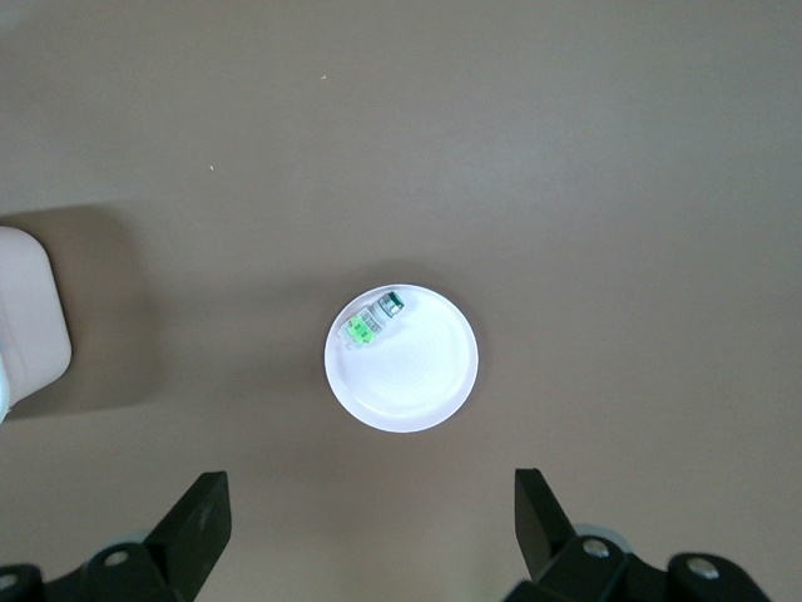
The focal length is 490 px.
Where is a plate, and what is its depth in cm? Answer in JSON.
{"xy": [402, 383], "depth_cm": 59.9}
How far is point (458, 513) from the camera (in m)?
0.631
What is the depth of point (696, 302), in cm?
57.0
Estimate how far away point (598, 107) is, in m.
0.537
